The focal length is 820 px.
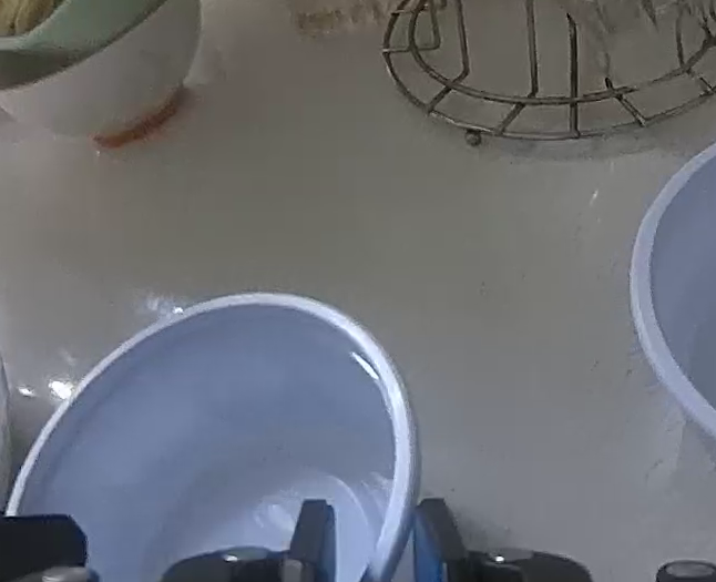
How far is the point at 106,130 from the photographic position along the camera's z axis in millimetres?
377

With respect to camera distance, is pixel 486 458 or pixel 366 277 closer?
pixel 486 458

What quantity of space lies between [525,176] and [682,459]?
0.126 meters

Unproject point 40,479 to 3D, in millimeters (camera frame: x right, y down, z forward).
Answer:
(-78, 46, 189)

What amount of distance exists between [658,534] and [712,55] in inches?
7.98

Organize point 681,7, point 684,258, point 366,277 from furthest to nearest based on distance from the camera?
point 366,277, point 681,7, point 684,258

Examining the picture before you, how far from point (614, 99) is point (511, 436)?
0.149 m

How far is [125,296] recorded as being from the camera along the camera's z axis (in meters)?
0.321

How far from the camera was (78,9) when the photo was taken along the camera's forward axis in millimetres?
296

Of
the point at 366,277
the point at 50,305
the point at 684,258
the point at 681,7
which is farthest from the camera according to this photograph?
the point at 50,305

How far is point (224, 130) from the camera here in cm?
37.4

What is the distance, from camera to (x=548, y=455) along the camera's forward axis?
0.735 ft

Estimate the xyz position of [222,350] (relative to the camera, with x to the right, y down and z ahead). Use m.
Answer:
(-0.034, 0.015, 0.202)

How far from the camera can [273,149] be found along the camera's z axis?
35.3 cm

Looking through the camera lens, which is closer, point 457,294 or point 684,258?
point 684,258

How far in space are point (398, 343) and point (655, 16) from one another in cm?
13.7

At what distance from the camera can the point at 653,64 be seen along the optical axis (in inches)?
12.15

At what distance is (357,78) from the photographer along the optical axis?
1.205 feet

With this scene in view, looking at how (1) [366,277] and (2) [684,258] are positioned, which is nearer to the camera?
(2) [684,258]

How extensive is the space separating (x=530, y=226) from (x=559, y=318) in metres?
0.041

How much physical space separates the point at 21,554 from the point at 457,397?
134mm

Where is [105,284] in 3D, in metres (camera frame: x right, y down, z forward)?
(-0.104, -0.003, 0.330)

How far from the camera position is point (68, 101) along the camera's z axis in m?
0.345
